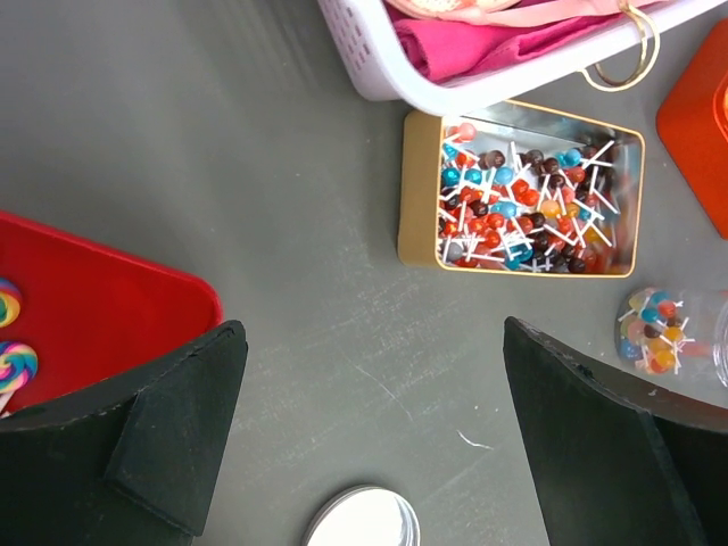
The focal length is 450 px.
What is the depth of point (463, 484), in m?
0.349
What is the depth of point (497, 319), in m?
0.361
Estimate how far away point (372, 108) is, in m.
0.313
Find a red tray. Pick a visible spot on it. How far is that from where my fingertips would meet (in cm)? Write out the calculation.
Where the fingertips would meet: at (372, 331), depth ≈ 14.9 cm
Red tray: at (102, 307), depth ≈ 24.2 cm
Ahead = object depth - fingertip depth = 24.2 - 14.9 = 9.3 cm
Right of the fingertips ≈ -14.8 cm
Down from the fingertips ≈ 0.0 cm
Total distance = √(ahead² + right² + down²) = √(9.3² + (-14.8)² + 0.0²) = 17.5 cm
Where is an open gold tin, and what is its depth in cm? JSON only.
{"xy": [407, 193], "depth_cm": 31.4}
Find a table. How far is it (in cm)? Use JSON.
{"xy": [228, 171], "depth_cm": 27.3}
